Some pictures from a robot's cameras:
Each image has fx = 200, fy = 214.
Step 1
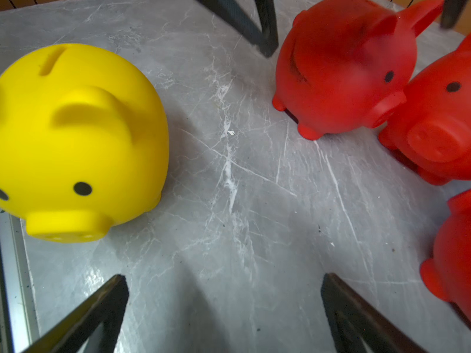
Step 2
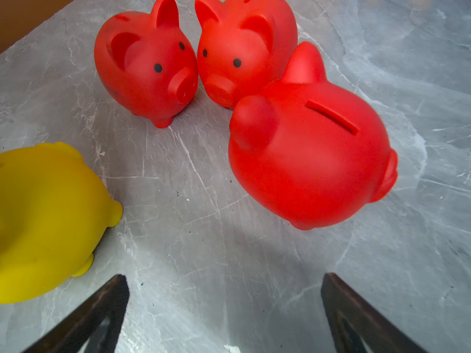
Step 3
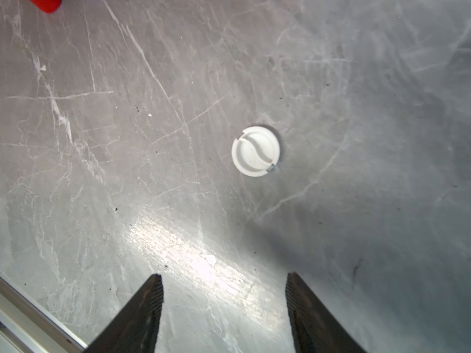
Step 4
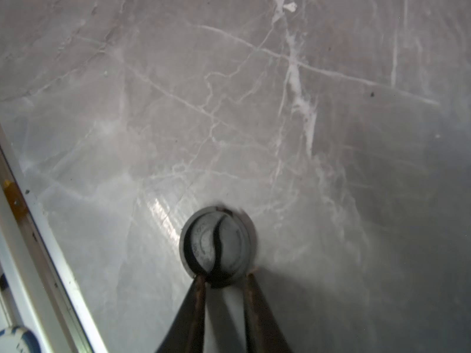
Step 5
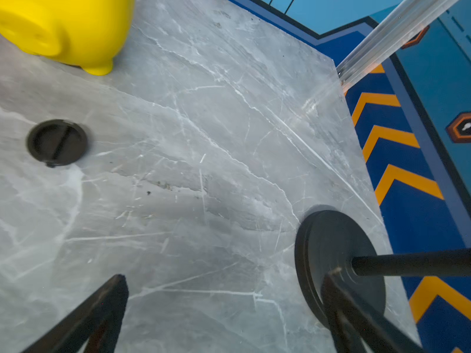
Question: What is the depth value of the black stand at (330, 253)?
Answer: 211 mm

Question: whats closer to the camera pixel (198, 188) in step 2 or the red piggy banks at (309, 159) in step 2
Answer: the red piggy banks at (309, 159) in step 2

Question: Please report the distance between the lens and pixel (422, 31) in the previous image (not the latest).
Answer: 106 mm

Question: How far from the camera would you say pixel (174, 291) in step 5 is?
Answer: 148 mm

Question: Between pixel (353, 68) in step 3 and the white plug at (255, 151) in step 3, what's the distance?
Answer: 93 mm

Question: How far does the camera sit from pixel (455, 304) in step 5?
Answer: 282 mm

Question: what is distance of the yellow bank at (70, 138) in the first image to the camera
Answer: 85 mm

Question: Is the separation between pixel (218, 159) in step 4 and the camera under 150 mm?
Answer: yes

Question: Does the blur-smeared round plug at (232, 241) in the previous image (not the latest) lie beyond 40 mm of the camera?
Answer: yes

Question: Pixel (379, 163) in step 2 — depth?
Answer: 120 mm

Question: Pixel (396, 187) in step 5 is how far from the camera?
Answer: 362 mm

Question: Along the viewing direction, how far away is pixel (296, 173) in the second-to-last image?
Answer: 105 mm

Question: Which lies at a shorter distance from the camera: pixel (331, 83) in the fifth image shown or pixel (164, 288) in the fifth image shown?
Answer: pixel (164, 288) in the fifth image shown

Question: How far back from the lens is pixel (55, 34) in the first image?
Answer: 276 mm

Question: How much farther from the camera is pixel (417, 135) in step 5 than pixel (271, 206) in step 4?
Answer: 246 mm

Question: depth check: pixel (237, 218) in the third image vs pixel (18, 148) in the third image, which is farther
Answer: pixel (18, 148) in the third image

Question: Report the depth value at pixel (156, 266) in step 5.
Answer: 148 mm

